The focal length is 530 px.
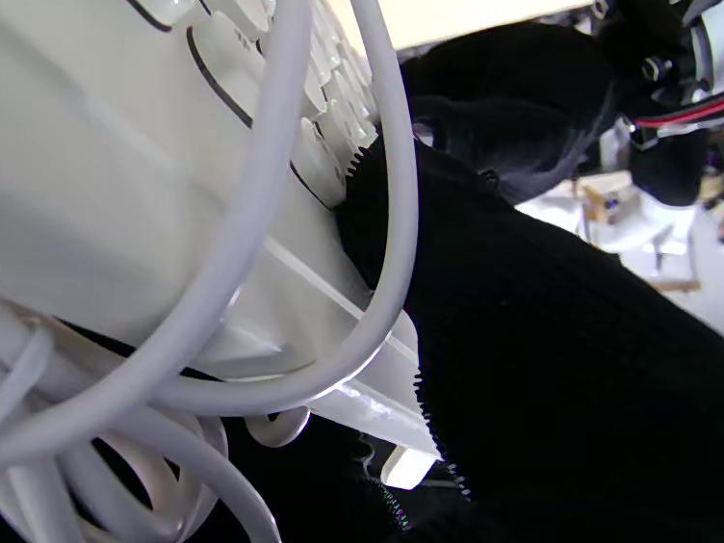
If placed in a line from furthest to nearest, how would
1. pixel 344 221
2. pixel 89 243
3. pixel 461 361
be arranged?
1. pixel 344 221
2. pixel 461 361
3. pixel 89 243

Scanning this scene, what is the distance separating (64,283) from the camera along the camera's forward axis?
55 millimetres

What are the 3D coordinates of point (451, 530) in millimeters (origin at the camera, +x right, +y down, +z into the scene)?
(9, 28, 58)

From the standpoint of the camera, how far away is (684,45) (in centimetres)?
21.5

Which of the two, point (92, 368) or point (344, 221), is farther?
point (344, 221)

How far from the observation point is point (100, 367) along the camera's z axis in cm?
5.9

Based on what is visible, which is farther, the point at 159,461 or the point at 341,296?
the point at 341,296

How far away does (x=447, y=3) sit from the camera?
29.11 inches

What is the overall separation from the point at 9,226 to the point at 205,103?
0.04m

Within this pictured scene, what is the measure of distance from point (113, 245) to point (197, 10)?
5.5cm

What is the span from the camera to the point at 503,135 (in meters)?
0.19

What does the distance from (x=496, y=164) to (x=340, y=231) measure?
0.10m

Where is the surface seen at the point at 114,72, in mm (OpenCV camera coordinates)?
(-31, -25, 63)

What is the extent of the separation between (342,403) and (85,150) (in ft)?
0.21

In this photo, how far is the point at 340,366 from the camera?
7.8 centimetres

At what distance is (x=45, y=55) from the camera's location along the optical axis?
2.10 inches

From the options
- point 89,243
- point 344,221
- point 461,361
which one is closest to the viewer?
point 89,243

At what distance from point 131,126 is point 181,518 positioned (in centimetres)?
5.2

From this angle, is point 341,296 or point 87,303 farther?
point 341,296

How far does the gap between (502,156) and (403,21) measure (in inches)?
25.86

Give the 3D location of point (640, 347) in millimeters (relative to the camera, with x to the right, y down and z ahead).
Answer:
(31, 9, 67)

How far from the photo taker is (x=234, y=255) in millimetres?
61

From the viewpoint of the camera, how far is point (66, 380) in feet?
0.18
